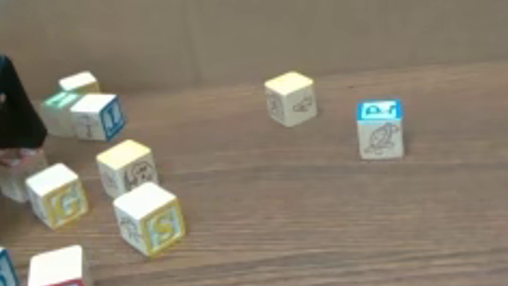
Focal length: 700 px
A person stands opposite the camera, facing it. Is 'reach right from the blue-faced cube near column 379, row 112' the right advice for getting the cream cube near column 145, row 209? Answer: yes
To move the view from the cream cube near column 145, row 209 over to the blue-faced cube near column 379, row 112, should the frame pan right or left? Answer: right
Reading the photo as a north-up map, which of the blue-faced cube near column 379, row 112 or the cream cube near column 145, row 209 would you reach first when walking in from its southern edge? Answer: the cream cube
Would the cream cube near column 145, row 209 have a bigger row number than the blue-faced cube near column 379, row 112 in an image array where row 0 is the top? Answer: yes
